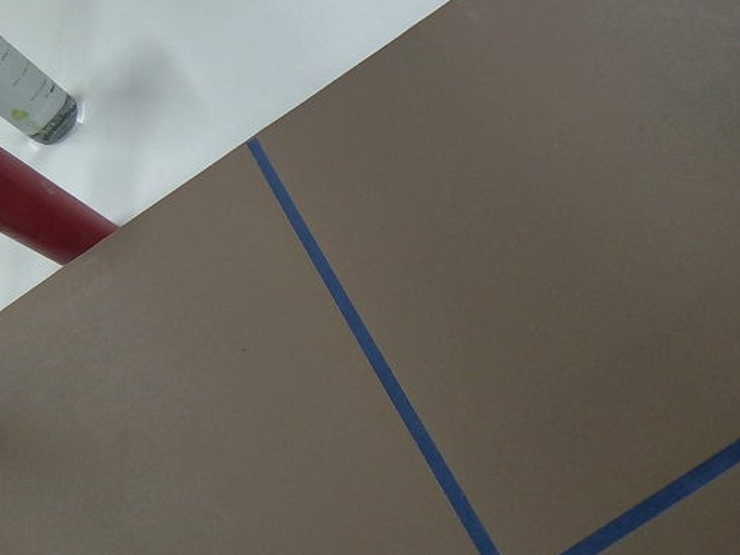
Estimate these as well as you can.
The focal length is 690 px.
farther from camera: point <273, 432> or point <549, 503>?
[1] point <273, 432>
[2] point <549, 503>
[1] point <273, 432>
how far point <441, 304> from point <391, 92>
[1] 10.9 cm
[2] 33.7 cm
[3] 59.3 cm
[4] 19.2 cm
[4] 19.2 cm
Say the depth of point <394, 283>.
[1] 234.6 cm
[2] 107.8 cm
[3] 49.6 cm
[3] 49.6 cm
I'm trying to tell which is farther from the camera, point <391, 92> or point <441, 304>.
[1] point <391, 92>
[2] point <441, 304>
[1] point <391, 92>
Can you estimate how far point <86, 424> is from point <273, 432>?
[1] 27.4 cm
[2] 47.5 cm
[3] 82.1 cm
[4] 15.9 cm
[4] 15.9 cm
